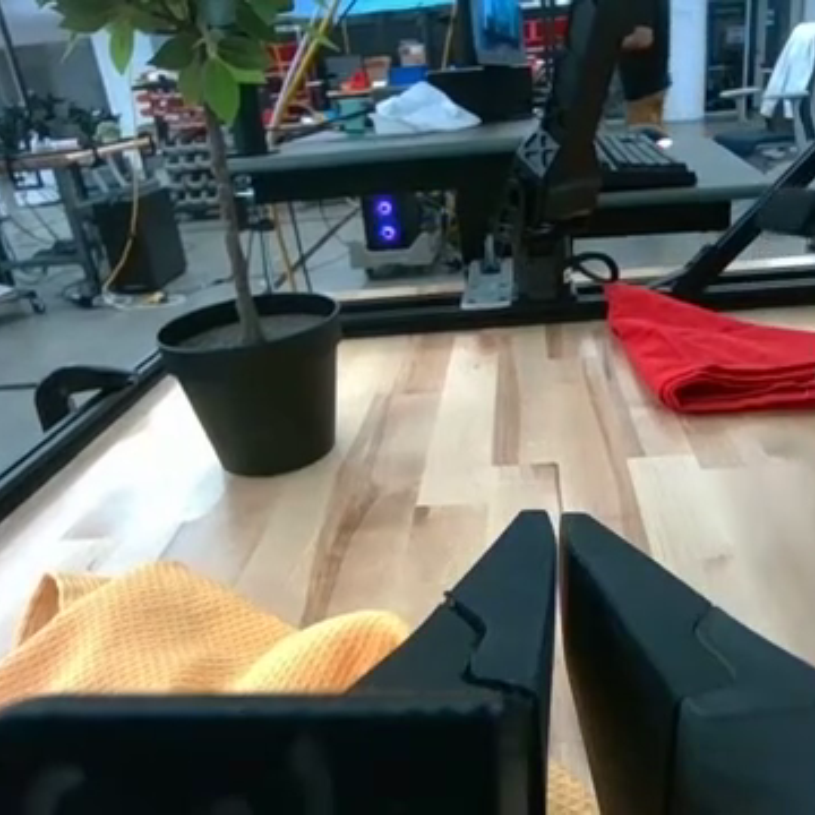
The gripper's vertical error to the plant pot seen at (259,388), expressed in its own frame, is 8.9 cm down.
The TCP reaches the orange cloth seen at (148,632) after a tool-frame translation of 15.9 cm left, 14.3 cm down and 17.0 cm forward.
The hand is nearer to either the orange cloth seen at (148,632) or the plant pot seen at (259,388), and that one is the orange cloth.
